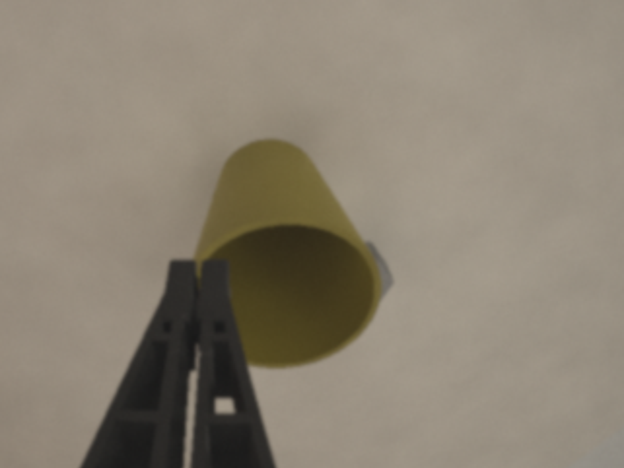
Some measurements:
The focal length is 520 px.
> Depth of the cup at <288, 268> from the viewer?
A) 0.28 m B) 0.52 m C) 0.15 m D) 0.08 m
A) 0.28 m
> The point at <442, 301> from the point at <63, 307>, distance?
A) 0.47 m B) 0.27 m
B) 0.27 m
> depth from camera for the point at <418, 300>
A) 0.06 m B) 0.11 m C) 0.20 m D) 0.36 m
D) 0.36 m
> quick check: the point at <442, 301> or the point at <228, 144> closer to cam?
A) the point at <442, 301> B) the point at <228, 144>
B) the point at <228, 144>
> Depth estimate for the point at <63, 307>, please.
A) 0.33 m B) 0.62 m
A) 0.33 m
